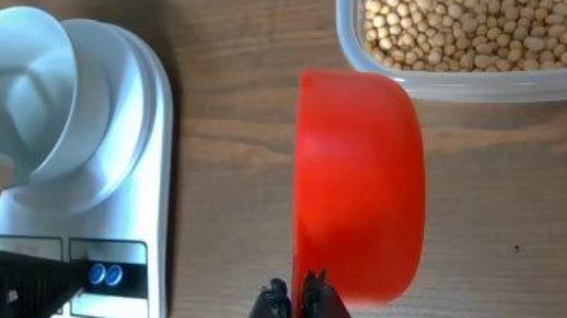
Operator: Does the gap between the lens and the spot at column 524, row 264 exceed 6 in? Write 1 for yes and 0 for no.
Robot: 1
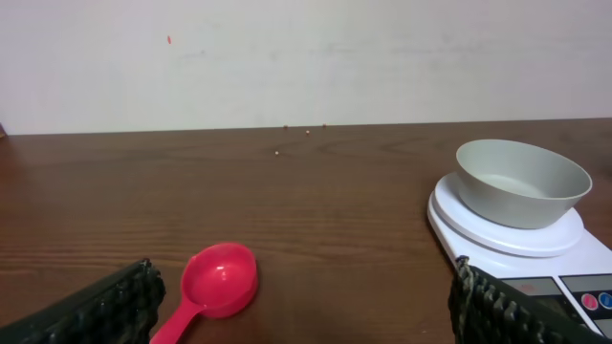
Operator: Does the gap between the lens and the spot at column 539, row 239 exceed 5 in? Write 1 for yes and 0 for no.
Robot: 1
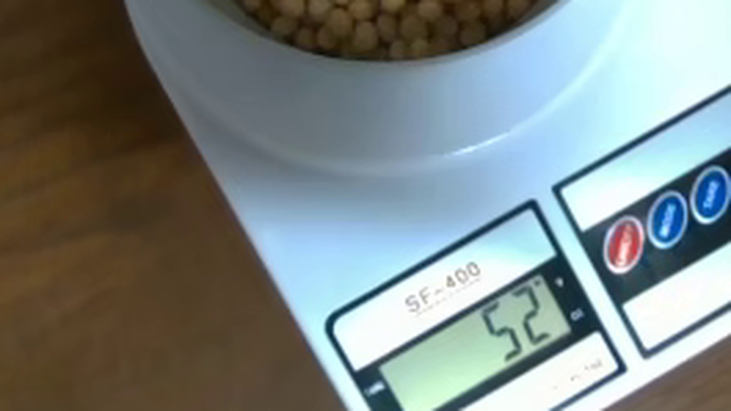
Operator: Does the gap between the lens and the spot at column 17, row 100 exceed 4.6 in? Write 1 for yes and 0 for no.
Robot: 1
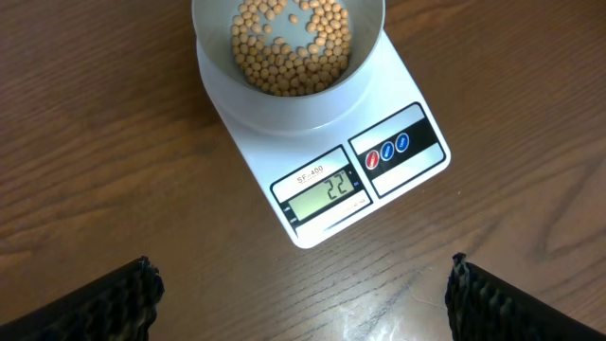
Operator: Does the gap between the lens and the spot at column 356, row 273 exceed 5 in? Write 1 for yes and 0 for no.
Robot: 1
